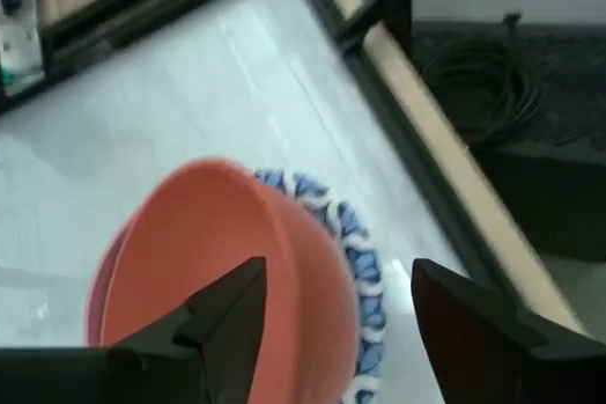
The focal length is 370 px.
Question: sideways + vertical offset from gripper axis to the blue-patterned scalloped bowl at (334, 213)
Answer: 0.8 centimetres right; 2.6 centimetres down

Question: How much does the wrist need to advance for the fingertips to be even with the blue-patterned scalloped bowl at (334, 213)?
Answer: 11.7 centimetres

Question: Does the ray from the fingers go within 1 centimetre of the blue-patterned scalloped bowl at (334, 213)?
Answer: No

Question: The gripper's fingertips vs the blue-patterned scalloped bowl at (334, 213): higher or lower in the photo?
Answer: Lower

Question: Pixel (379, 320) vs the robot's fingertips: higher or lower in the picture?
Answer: Lower

